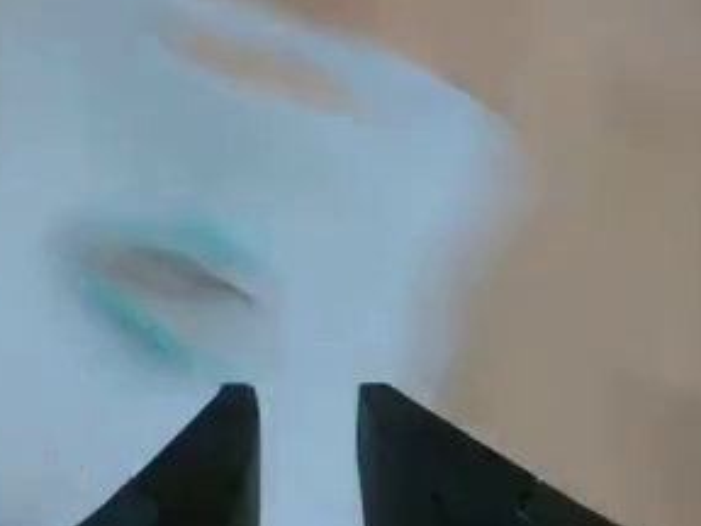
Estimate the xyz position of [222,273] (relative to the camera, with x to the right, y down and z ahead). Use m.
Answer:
(-0.043, 0.004, 0.260)

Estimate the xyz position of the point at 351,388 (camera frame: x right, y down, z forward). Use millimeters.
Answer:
(0, 42, 263)

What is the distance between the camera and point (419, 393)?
0.275 meters

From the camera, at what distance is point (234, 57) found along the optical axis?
294 mm

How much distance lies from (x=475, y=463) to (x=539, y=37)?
30.7 centimetres

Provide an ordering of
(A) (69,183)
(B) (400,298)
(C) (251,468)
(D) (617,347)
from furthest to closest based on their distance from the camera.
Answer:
(D) (617,347)
(B) (400,298)
(A) (69,183)
(C) (251,468)

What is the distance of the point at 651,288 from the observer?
33.0 cm

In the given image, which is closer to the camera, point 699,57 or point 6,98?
point 6,98

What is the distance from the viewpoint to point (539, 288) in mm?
309

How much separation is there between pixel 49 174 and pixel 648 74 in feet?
0.866

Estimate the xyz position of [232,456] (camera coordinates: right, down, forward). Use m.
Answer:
(-0.012, 0.020, 0.080)

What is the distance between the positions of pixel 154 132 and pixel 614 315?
187 millimetres

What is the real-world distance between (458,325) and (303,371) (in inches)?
2.49

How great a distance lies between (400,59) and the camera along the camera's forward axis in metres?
0.322

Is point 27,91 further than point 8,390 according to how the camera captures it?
Yes

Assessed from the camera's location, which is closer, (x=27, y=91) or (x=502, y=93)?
(x=27, y=91)

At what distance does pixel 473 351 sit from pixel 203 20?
0.158 metres

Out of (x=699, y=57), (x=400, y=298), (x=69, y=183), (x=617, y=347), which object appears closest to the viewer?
(x=69, y=183)

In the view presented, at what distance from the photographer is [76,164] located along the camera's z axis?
0.257 metres

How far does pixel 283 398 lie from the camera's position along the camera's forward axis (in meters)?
0.254

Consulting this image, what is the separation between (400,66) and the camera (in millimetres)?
321

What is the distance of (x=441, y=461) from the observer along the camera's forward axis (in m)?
0.081

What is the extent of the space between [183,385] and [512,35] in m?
0.211
